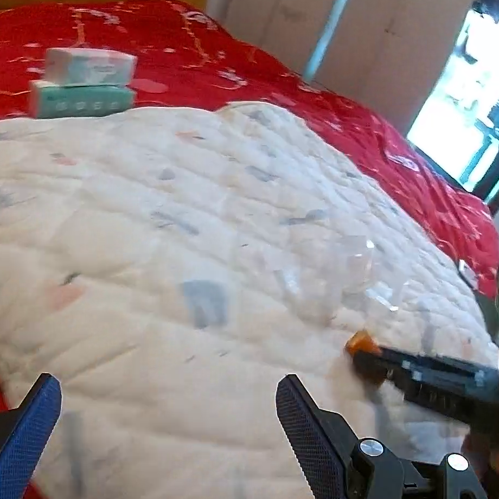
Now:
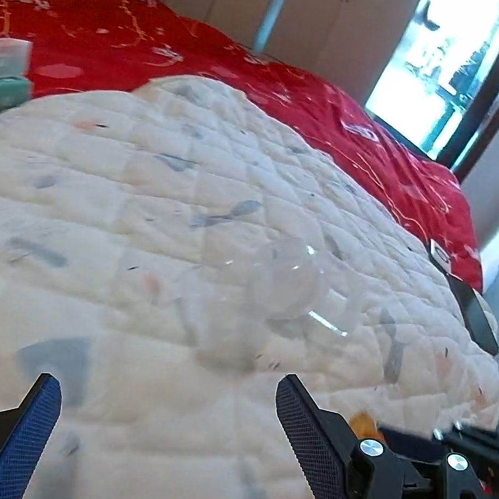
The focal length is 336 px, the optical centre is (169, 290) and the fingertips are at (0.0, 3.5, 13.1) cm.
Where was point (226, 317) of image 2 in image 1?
[310, 287]
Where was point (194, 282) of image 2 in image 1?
[285, 261]
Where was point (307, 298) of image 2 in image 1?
[366, 278]
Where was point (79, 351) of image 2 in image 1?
[219, 292]
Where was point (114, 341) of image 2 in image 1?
[240, 290]
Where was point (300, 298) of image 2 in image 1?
[361, 277]
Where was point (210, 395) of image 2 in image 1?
[305, 335]
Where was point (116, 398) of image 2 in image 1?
[246, 326]
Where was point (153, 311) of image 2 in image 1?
[261, 276]
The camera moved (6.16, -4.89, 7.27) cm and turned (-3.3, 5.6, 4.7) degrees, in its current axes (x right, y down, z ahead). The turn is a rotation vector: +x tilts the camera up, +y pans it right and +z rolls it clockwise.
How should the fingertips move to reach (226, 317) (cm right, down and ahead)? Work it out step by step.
Same point in image 1: (310, 287)
Lens distortion: small
With the camera's turn undone = (310, 287) rotated by (3.3, -5.6, -4.7) degrees = (272, 258)
Disparity in y = 258 - 317 = -59 px
Pixels from centre = 258 - 290 = -32 px
Depth = (focal length * move down - pixels from centre * move ahead) / disparity = (336 * (-4.89) - (-32) * 7.27) / (-59) = (-1643.04 - (-232.64)) / (-59) = -1410.4 / (-59) = 23.9 cm
Right of the camera = (x - centre x) * depth / focal length = (226 - 169) * 23.9 / 336 = 4.1 cm
Down from the camera = (y - centre y) * depth / focal length = (317 - 290) * 23.9 / 336 = 1.9 cm
From the fingertips = (right, down, depth) - fingertips = (4.1, 1.9, 23.9) - (0.0, 3.5, 13.1) = (4.1, -1.6, 10.8) cm
Would closing now pinch that exact spot? no
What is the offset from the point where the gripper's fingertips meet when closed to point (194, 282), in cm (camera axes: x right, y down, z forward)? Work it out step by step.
Same point in image 1: (285, 261)
Lens distortion: too large to triangulate
Depth by eye ≈ 25.5 cm
Right of the camera = (x - centre x) * depth / focal length = (194 - 169) * 25.5 / 336 = 1.9 cm
Down from the camera = (y - centre y) * depth / focal length = (282 - 290) * 25.5 / 336 = -0.6 cm
From the fingertips = (right, down, depth) - fingertips = (1.9, -0.6, 25.5) - (0.0, 3.5, 13.1) = (1.9, -4.1, 12.4) cm
Would closing now pinch that exact spot? no
